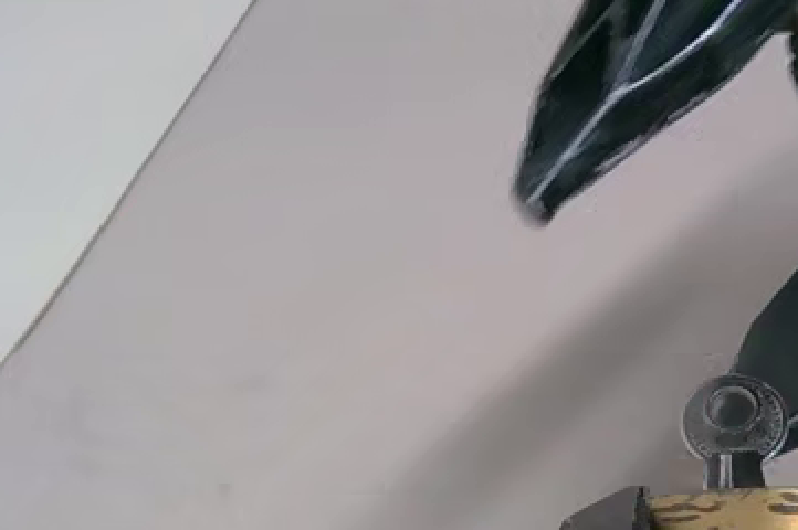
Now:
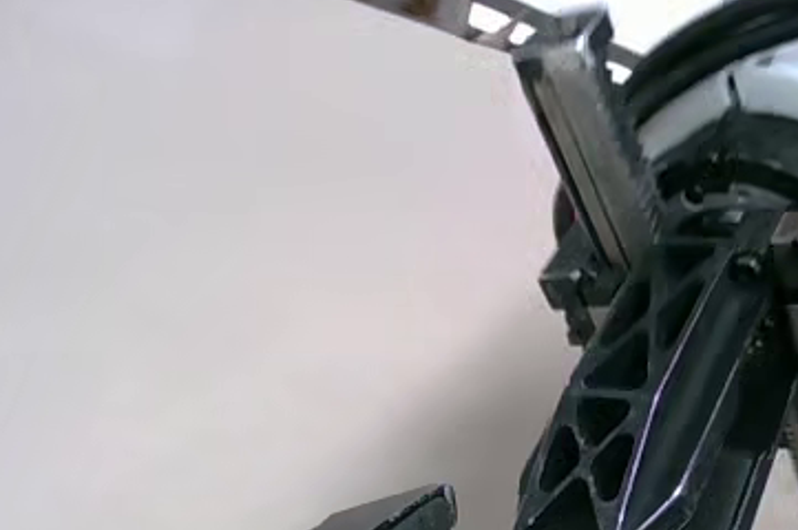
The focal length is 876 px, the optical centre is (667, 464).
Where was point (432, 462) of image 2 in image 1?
[681, 399]
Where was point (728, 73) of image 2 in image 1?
out of view
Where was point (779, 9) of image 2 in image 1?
out of view
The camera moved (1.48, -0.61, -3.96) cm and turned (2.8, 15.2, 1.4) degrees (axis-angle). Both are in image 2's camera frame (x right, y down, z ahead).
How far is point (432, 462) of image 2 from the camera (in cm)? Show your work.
Match in image 1: (681, 399)
Lens distortion: small
Without the rotation = (681, 399) rotated by (-2.8, -15.2, -1.4) degrees = (443, 443)
Shift in y = 443 - 462 = -19 px
Pixels from centre = 443 - 464 = -21 px
Depth = (focal length × move down - pixels from centre × move ahead) / shift = (876 × (-0.61) - (-21) × (-3.96)) / (-19) = (-534.36 - 83.16) / (-19) = -617.52 / (-19) = 32.5 cm
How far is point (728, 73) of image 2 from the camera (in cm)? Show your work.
Match in image 1: out of view, so can't triangulate
Estimated depth ≈ 16.3 cm
